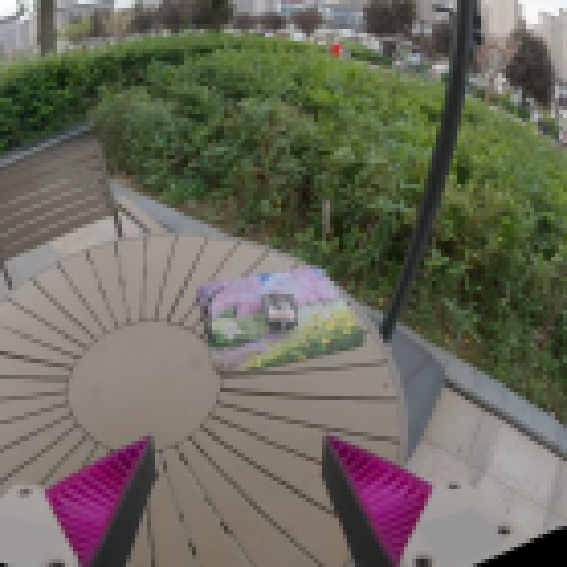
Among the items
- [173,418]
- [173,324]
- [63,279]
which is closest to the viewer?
[173,418]

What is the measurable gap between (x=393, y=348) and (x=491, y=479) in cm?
77.8

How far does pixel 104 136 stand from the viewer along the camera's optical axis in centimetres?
262.9

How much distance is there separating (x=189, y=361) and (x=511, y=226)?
62.98 inches

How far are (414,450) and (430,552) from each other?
4.749 feet

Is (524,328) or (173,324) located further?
(524,328)

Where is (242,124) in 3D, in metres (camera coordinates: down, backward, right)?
(-1.051, -2.177, -0.242)

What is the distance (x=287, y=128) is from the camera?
6.660ft

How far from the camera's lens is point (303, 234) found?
6.635ft

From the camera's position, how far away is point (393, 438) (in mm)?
486

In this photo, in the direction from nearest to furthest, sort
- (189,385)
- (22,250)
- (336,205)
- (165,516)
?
(165,516) < (189,385) < (22,250) < (336,205)

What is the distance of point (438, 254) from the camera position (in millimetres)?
1600

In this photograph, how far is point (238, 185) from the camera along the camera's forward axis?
223.4 centimetres

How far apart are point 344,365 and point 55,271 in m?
0.65

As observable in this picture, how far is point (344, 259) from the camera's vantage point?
1921 mm

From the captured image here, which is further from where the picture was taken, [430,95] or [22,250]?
[430,95]

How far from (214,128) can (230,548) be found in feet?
8.32

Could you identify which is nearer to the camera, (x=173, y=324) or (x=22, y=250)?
(x=173, y=324)

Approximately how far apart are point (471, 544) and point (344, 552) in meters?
0.39

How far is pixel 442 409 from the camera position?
1.44 metres

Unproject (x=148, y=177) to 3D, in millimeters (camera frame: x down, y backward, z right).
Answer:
(-823, -2492, -996)

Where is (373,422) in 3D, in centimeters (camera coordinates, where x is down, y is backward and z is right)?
(20.7, -50.5, 14.2)

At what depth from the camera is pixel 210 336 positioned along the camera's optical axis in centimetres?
60.0
